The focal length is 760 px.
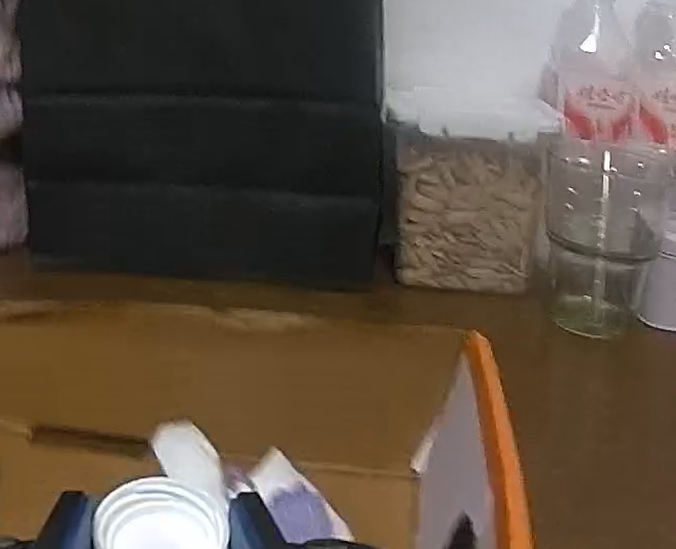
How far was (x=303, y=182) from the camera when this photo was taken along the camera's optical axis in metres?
0.503

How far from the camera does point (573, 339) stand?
46.5 cm

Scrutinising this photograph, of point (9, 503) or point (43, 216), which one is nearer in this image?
point (9, 503)

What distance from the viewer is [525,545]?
180mm

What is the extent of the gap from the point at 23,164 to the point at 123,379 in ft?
1.073

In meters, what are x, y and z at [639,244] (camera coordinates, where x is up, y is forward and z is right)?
(0.022, 0.480, 0.203)

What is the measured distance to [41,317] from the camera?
1.014 feet

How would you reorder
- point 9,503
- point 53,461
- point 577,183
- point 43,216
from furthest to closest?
point 43,216
point 577,183
point 53,461
point 9,503

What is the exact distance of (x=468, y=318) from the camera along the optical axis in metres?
0.487

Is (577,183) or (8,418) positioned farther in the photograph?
(577,183)

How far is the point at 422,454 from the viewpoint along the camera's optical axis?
31.3 centimetres

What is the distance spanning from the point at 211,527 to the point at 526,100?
49.8cm

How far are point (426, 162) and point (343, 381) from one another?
23.0 centimetres

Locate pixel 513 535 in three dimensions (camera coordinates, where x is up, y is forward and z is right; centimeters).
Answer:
(-6.5, 18.3, 4.7)

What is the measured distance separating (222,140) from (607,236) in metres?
0.263

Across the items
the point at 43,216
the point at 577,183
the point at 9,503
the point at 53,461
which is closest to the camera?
the point at 9,503

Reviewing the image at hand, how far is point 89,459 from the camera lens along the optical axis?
0.314 m

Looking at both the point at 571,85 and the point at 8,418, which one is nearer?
the point at 8,418

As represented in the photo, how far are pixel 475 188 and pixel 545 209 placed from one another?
50 millimetres

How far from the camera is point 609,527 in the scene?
297mm

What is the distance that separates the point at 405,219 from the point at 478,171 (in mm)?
60

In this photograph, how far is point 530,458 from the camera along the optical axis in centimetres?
34.3

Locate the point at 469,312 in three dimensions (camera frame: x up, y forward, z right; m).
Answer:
(-0.024, 0.496, 0.087)
